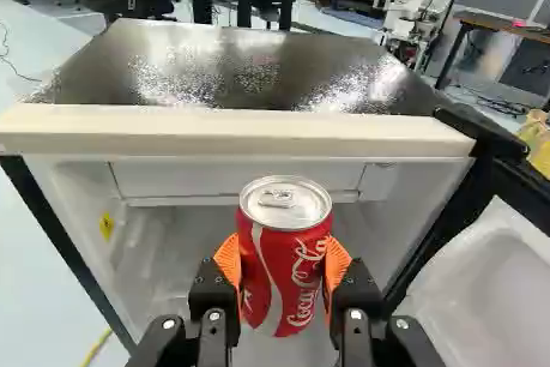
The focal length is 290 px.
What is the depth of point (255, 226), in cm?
16.3
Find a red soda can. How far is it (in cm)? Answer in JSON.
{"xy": [284, 212], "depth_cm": 17.1}
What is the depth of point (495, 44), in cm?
259.6
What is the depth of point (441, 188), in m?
0.334
